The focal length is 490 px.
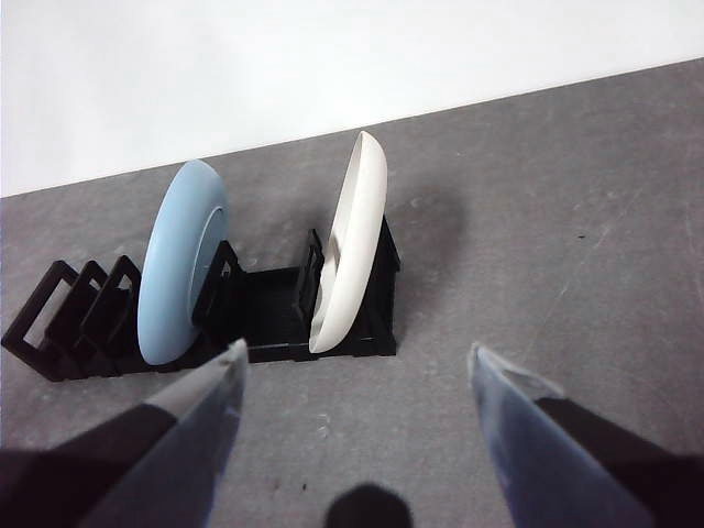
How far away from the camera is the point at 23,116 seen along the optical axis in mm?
807

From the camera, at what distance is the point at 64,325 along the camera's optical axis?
529 millimetres

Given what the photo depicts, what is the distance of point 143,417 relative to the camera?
8.9 cm

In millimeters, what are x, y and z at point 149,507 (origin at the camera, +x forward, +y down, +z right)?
(81, 40, -34)

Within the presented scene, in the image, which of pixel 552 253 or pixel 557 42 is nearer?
pixel 552 253

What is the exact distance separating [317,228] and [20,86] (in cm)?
54.5

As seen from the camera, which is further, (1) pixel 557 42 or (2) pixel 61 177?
(2) pixel 61 177

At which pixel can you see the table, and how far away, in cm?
(551, 220), 52.1 cm

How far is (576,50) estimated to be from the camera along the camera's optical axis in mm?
652

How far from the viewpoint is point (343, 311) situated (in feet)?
1.21

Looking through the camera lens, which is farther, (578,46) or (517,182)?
(578,46)

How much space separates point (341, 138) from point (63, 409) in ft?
1.65

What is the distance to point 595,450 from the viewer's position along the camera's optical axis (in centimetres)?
8.1

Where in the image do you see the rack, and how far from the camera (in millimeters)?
(232, 312), 544 millimeters

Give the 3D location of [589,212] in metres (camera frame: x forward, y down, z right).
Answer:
(0.513, -0.051, 0.235)

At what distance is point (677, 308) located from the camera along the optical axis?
41.6cm

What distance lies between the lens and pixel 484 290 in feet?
1.59

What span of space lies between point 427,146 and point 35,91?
0.61 meters

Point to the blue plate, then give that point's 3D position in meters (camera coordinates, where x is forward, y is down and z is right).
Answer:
(182, 259), at (0.405, -0.003, -0.146)

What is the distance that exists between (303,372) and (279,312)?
83 millimetres
